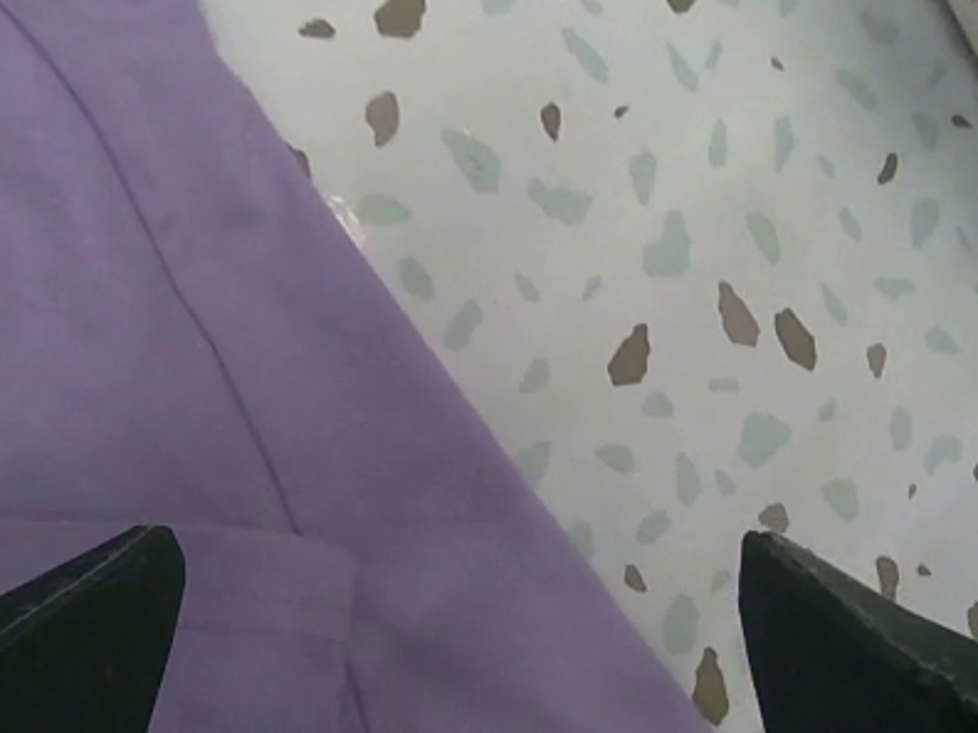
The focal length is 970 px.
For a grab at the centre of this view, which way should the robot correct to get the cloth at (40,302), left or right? left
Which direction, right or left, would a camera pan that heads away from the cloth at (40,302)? right
